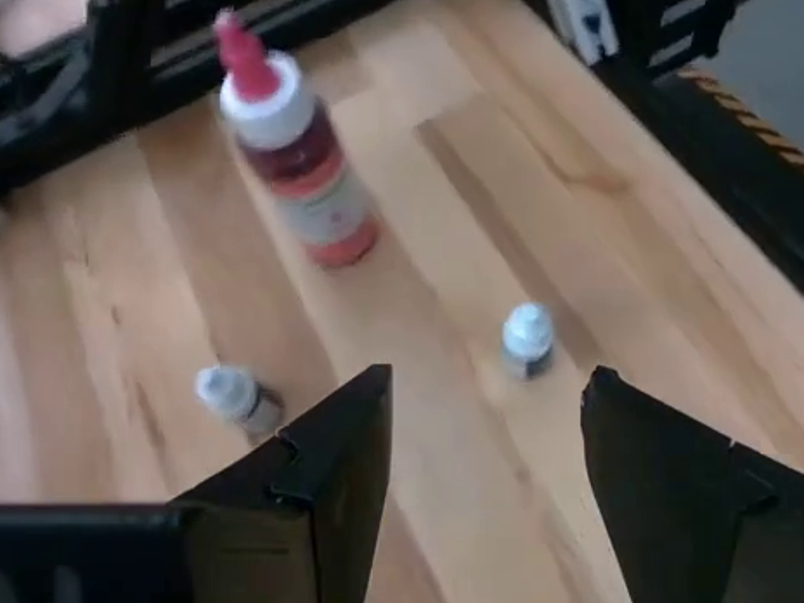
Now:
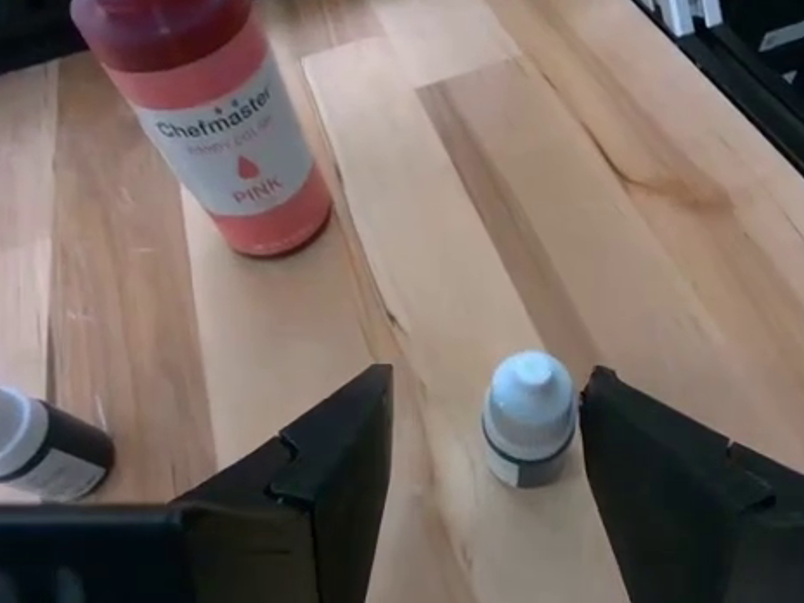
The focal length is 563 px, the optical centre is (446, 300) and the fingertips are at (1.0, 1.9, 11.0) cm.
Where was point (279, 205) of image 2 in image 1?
[352, 233]
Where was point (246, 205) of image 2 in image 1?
[333, 237]
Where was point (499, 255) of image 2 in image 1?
[493, 243]
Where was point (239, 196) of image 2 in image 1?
[330, 233]
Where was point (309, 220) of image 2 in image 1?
[368, 237]
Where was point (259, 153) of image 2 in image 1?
[341, 207]
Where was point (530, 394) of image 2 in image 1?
[528, 325]
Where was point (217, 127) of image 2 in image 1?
[322, 199]
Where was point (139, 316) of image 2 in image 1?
[267, 314]
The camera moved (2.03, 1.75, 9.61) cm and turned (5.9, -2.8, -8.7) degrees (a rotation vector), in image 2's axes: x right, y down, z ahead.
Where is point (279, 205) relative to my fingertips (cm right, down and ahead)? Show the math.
Same point in image 1: (352, 233)
Lens distortion: small
With the camera's turn undone = (352, 233) rotated by (-5.9, 2.8, 8.7) degrees = (387, 280)
Shift in x = 387 - 279 = 108 px
Pixels from centre = 387 - 446 = -59 px
Depth = (focal length * move right - pixels from centre * move ahead) / shift = (563 * 2.03 - (-59) * 9.61) / 108 = (1142.89 - (-566.99)) / 108 = 1709.88 / 108 = 15.8 cm
Right of the camera = (x - centre x) * depth / focal length = (279 - 446) * 15.8 / 563 = -4.7 cm
Down from the camera = (y - centre y) * depth / focal length = (205 - 300) * 15.8 / 563 = -2.7 cm
From the fingertips = (right, down, depth) - fingertips = (-4.7, -2.7, 15.8) - (1.0, 1.9, 11.0) = (-5.7, -4.6, 4.8) cm
If I closed now, would that point be between the fingertips? no
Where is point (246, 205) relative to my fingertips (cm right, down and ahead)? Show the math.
Same point in image 1: (333, 237)
Lens distortion: small
With the camera's turn undone = (333, 237) rotated by (-5.9, 2.8, 8.7) degrees = (368, 281)
Shift in x = 368 - 246 = 122 px
Pixels from centre = 368 - 446 = -78 px
Depth = (focal length * move right - pixels from centre * move ahead) / shift = (563 * 2.03 - (-78) * 9.61) / 122 = (1142.89 - (-749.58)) / 122 = 1892.47 / 122 = 15.5 cm
Right of the camera = (x - centre x) * depth / focal length = (246 - 446) * 15.5 / 563 = -5.5 cm
Down from the camera = (y - centre y) * depth / focal length = (205 - 300) * 15.5 / 563 = -2.6 cm
From the fingertips = (right, down, depth) - fingertips = (-5.5, -2.6, 15.5) - (1.0, 1.9, 11.0) = (-6.5, -4.5, 4.5) cm
If I closed now, would that point be between the fingertips? no
